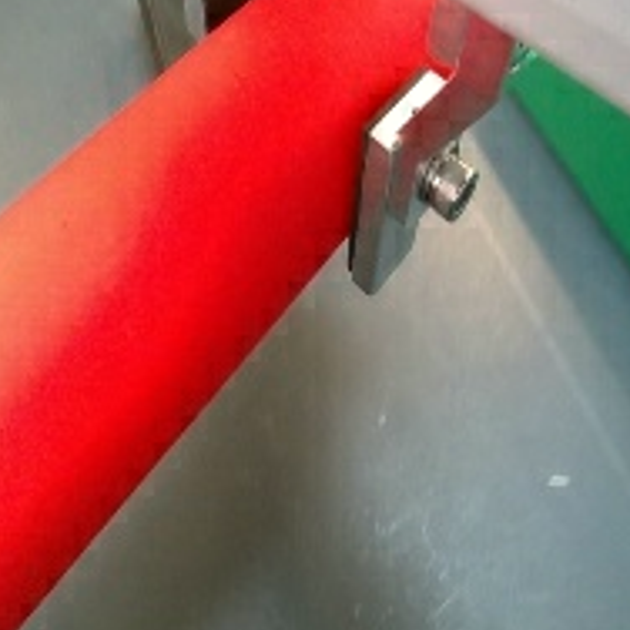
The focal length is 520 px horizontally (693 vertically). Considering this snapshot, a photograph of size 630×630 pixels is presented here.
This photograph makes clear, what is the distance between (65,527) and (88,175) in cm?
5.5

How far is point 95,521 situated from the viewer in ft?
0.354

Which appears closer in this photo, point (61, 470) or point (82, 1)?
point (61, 470)

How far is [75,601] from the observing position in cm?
17.3

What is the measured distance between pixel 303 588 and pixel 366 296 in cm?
9.4

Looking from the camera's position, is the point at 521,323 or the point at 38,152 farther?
the point at 38,152

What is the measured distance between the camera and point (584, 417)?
209 millimetres

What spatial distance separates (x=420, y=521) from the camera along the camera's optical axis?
0.190 m

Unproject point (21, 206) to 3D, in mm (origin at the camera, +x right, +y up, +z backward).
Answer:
(-63, 18, -108)

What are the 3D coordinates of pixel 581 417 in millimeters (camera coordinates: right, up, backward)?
(102, -29, -209)

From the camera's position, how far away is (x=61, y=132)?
10.47 inches

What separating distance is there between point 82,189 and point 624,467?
0.650 ft

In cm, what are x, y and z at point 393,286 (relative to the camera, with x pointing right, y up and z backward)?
(3.4, 1.0, -23.1)

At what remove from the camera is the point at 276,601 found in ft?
0.579

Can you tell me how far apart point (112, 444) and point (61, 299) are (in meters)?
0.024

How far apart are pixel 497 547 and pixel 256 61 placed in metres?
0.146

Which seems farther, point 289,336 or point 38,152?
point 38,152

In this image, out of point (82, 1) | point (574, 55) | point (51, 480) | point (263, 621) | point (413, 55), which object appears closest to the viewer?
point (574, 55)

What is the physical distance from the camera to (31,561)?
3.88 inches

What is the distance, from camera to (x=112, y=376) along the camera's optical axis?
10.2cm

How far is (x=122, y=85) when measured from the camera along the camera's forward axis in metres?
0.282

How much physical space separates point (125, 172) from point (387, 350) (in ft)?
0.441

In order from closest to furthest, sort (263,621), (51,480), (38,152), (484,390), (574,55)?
(574,55) < (51,480) < (263,621) < (484,390) < (38,152)
